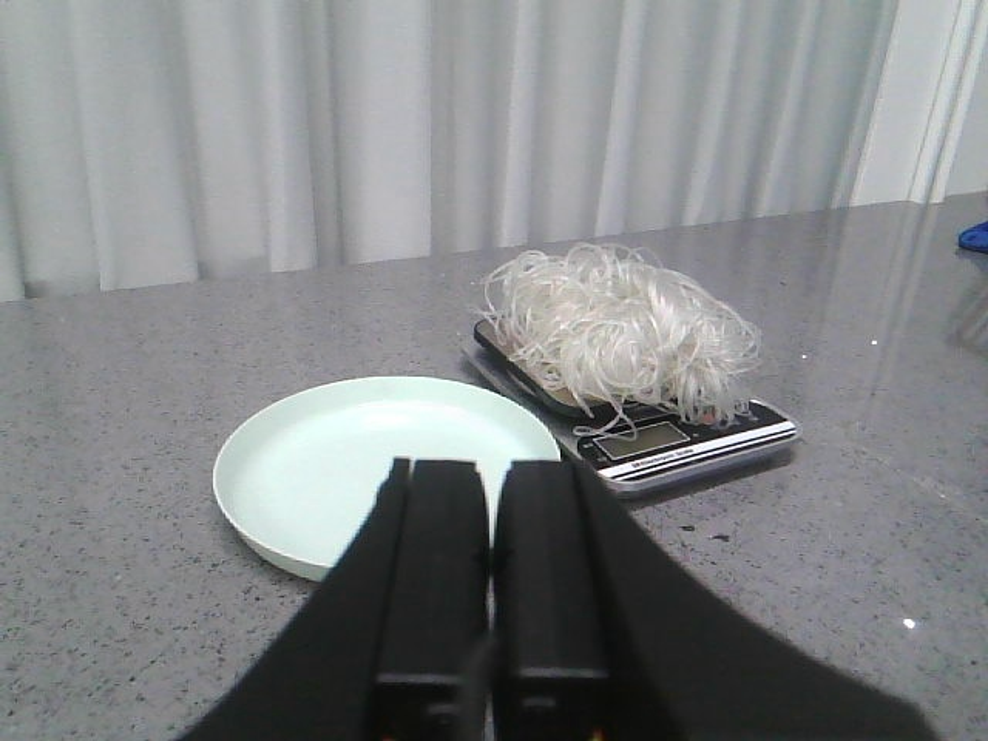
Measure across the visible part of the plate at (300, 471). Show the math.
Physical span ≈ 18.3 cm
Edge pixels: (221, 510), (540, 421)
Apparent span = √((540 − 221)² + (510 − 421)²) = 331 px
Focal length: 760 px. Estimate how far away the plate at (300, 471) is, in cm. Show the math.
Distance from the camera = focal length × physical span / apparent span = 760 × 18.3 / 331 = 42.0 cm
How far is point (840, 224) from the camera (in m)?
1.030
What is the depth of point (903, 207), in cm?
112.6
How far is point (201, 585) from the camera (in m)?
0.347
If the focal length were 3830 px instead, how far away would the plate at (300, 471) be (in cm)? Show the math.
Distance from the camera = focal length × physical span / apparent span = 3830 × 18.3 / 331 = 211.7 cm
